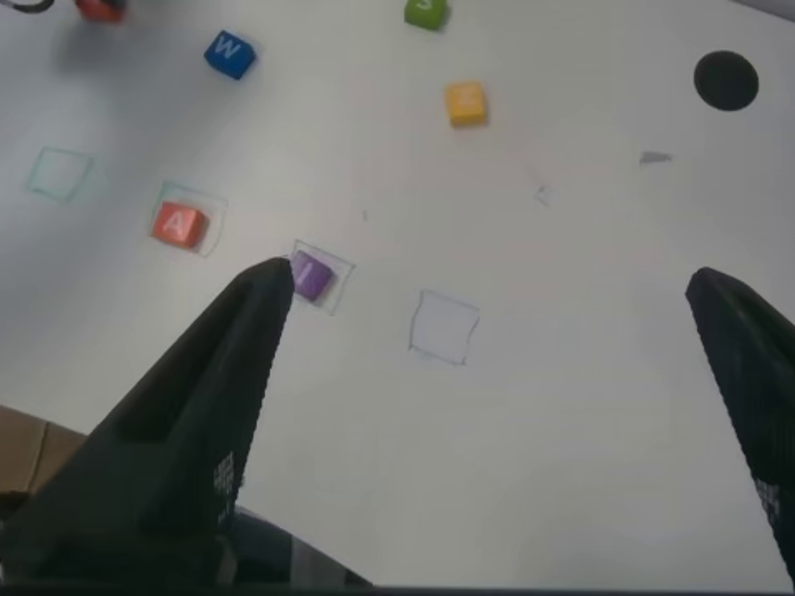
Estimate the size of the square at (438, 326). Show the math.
True size ≈ 4.9 cm
Edge pixels: (412, 318), (471, 337)
Size in the image = √((471 - 412)² + (337 - 318)²) = 62 px
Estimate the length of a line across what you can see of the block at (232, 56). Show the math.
True size ≈ 3.4 cm
Edge pixels: (212, 43), (248, 67)
Size in the image = √((248 - 212)² + (67 - 43)²) = 43 px
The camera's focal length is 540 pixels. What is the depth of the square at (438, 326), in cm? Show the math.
Distance from the camera = focal length · true size / size in the image = 540 · 4.9 / 62 = 42.7 cm
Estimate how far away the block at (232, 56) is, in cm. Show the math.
Distance from the camera = focal length · true size / size in the image = 540 · 3.4 / 43 = 42.7 cm
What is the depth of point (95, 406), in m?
0.411
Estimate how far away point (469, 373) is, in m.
0.427
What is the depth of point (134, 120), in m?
0.454
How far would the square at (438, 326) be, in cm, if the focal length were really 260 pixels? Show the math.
Distance from the camera = focal length · true size / size in the image = 260 · 4.9 / 62 = 20.5 cm
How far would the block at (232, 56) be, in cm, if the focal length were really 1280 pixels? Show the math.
Distance from the camera = focal length · true size / size in the image = 1280 · 3.4 / 43 = 101.2 cm
